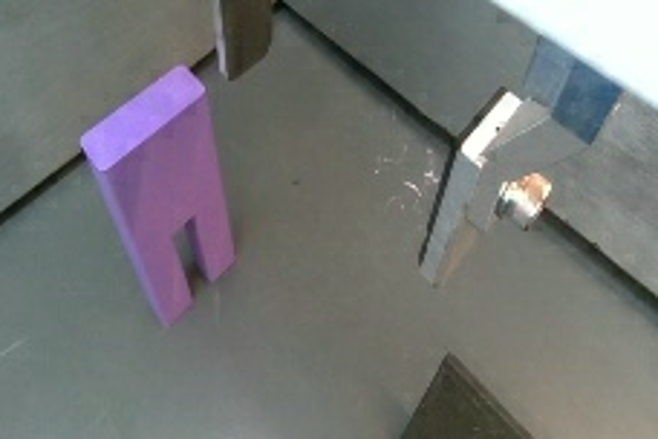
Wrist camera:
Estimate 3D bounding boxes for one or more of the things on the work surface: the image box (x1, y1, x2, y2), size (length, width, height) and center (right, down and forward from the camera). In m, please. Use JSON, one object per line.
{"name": "purple block", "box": [81, 66, 234, 323], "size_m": [0.053, 0.022, 0.100], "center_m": [-0.080, 0.001, 0.228]}

